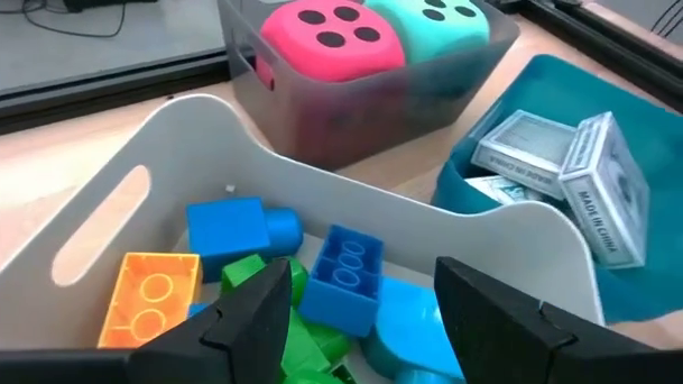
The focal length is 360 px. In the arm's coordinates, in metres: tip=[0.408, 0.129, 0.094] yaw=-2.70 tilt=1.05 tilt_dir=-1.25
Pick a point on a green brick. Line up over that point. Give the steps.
Green brick: at (232, 270)
Spot straight below the gripper: (319, 342)
Error right in the picture ≈ -0.042 m
Error up in the picture ≈ 0.029 m
Picture right, in the arm's axes = (cos(yaw), sin(yaw)) = (cos(-2.70), sin(-2.70)) = (-0.904, -0.427)
Picture up, in the arm's axes = (-sin(yaw), cos(yaw)) = (0.427, -0.904)
Move = error right × picture right + error up × picture up = -0.042 × (-0.904, -0.427) + 0.029 × (0.427, -0.904) = (0.050, -0.008) m
Target = tip + move = (0.408, 0.129) + (0.050, -0.008) = (0.458, 0.121) m
Distance to move = √(0.050² + (-0.008)²) = 0.051 m
Lined up to begin with (within 0.02 m)? 0.051 ≥ 0.02, so no
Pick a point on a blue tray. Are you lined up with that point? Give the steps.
Blue tray: at (556, 91)
Spot straight below the gripper: (319, 342)
Error right in the picture ≈ 0.185 m
Error up in the picture ≈ 0.200 m
Picture right, in the arm's axes = (cos(yaw), sin(yaw)) = (cos(-2.70), sin(-2.70)) = (-0.904, -0.427)
Picture up, in the arm's axes = (-sin(yaw), cos(yaw)) = (0.427, -0.904)
Move = error right × picture right + error up × picture up = 0.185 × (-0.904, -0.427) + 0.200 × (0.427, -0.904) = (-0.082, -0.260) m
Target = tip + move = (0.408, 0.129) + (-0.082, -0.260) = (0.326, -0.131) m
Distance to move = √((-0.082)² + (-0.260)²) = 0.273 m
Lined up (within 0.02 m)? 0.273 ≥ 0.02, so no
